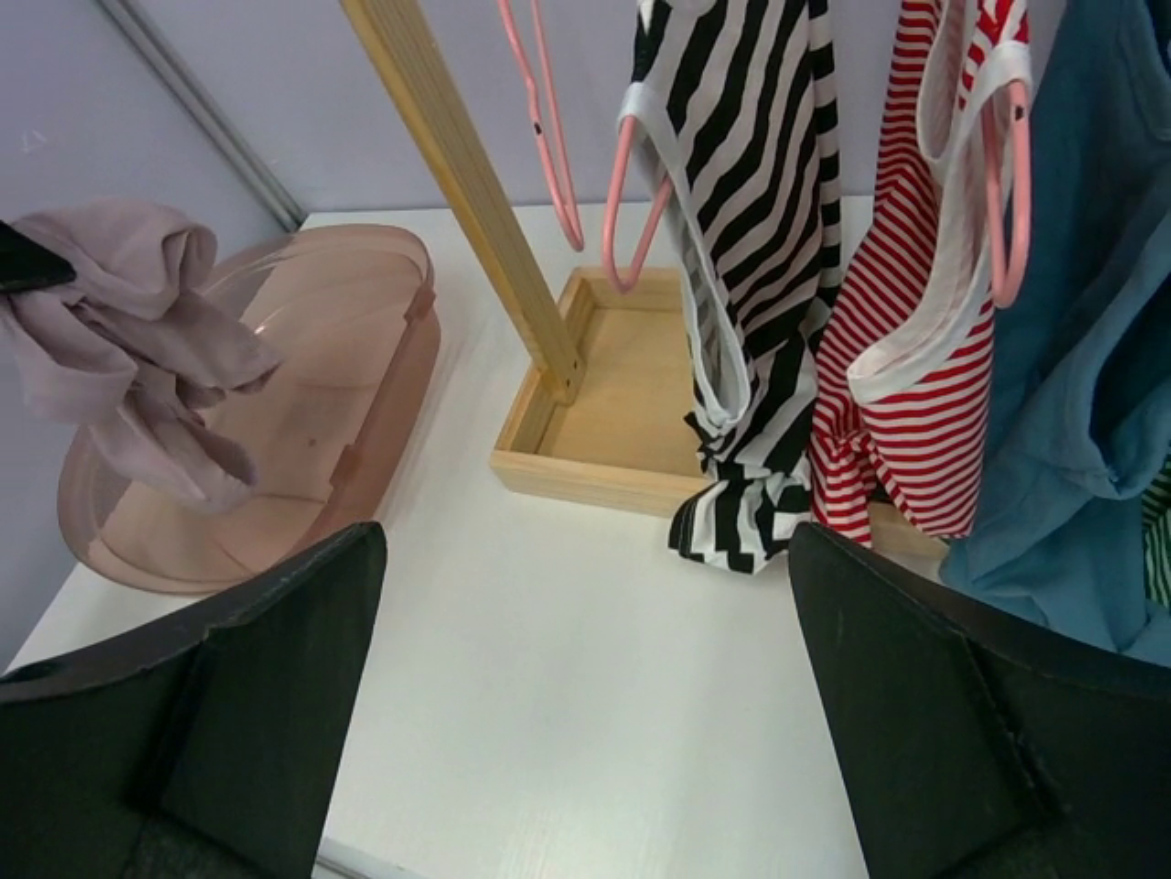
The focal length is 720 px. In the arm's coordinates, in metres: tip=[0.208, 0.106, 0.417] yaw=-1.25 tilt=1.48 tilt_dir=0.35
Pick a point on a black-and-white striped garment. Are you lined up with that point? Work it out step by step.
Black-and-white striped garment: at (729, 96)
Spot straight below the gripper: (776, 812)
Error right in the image ≈ 0.049 m, after correcting for the viewing angle (in raw pixels, the point is left of the landing spot)
Error up in the image ≈ 0.243 m
Image right, in the arm's axes = (cos(yaw), sin(yaw)) = (cos(-1.25), sin(-1.25)) = (0.315, -0.949)
Image up, in the arm's axes = (-sin(yaw), cos(yaw)) = (0.949, 0.315)
Move = error right × image right + error up × image up = 0.049 × (0.315, -0.949) + 0.243 × (0.949, 0.315) = (0.246, 0.030) m
Goal = tip + move = (0.208, 0.106) + (0.246, 0.030) = (0.454, 0.136) m
Length of the move = √(0.246² + 0.030²) = 0.248 m
Lined up (within 0.02 m)? 0.248 ≥ 0.02, so no
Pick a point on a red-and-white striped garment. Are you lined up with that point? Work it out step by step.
Red-and-white striped garment: at (904, 356)
Spot straight below the gripper: (776, 812)
Error right in the image ≈ 0.103 m
Error up in the image ≈ 0.146 m
Image right, in the arm's axes = (cos(yaw), sin(yaw)) = (cos(-1.25), sin(-1.25)) = (0.315, -0.949)
Image up, in the arm's axes = (-sin(yaw), cos(yaw)) = (0.949, 0.315)
Move = error right × image right + error up × image up = 0.103 × (0.315, -0.949) + 0.146 × (0.949, 0.315) = (0.171, -0.052) m
Goal = tip + move = (0.208, 0.106) + (0.171, -0.052) = (0.379, 0.054) m
Length of the move = √(0.171² + (-0.052)²) = 0.179 m
Lined up (within 0.02 m)? 0.179 ≥ 0.02, so no
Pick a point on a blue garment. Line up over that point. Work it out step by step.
Blue garment: at (1080, 420)
Spot straight below the gripper: (776, 812)
Error right in the image ≈ 0.170 m
Error up in the image ≈ 0.115 m
Image right, in the arm's axes = (cos(yaw), sin(yaw)) = (cos(-1.25), sin(-1.25)) = (0.315, -0.949)
Image up, in the arm's axes = (-sin(yaw), cos(yaw)) = (0.949, 0.315)
Move = error right × image right + error up × image up = 0.170 × (0.315, -0.949) + 0.115 × (0.949, 0.315) = (0.163, -0.125) m
Goal = tip + move = (0.208, 0.106) + (0.163, -0.125) = (0.371, -0.019) m
Length of the move = √(0.163² + (-0.125)²) = 0.205 m
Lined up before moving (within 0.02 m)? 0.205 ≥ 0.02, so no
